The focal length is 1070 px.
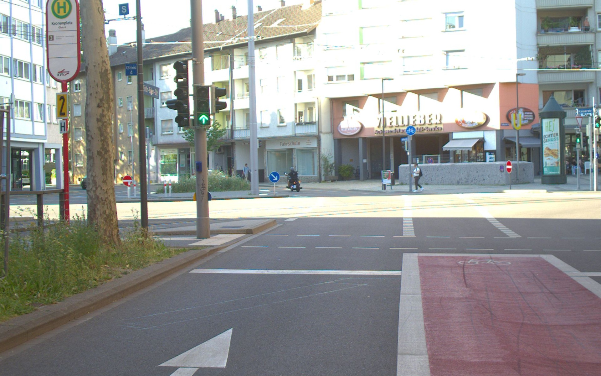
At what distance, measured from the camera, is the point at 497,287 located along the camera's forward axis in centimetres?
1337

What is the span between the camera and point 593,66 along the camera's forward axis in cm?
7837

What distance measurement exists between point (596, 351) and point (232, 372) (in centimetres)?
318

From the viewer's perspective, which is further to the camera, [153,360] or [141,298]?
[141,298]

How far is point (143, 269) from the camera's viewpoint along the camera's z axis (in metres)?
14.3

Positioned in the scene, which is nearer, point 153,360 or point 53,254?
point 153,360

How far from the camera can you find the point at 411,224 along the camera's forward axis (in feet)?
88.2

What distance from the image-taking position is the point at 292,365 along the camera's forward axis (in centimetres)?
831

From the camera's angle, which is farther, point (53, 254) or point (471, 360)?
point (53, 254)

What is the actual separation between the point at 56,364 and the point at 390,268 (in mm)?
8088

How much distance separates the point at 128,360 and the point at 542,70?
7360 cm

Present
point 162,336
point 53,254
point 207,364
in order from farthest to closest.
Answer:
point 53,254 > point 162,336 > point 207,364

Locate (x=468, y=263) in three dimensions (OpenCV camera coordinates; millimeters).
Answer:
(2629, 1207, 16556)

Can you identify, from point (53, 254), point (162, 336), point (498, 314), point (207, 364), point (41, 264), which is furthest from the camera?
point (53, 254)

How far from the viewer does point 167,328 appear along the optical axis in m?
9.99

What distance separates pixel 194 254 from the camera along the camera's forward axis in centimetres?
1667

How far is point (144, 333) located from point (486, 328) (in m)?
3.19

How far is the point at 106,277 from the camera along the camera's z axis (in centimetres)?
1316

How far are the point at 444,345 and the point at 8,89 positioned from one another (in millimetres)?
66407

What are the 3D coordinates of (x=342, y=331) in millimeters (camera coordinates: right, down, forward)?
(409, 1362, 10014)

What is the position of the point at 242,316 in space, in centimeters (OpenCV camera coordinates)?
(-57, 133, 1090)

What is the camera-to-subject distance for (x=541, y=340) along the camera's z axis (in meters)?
9.42

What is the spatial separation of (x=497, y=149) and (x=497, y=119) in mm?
2209
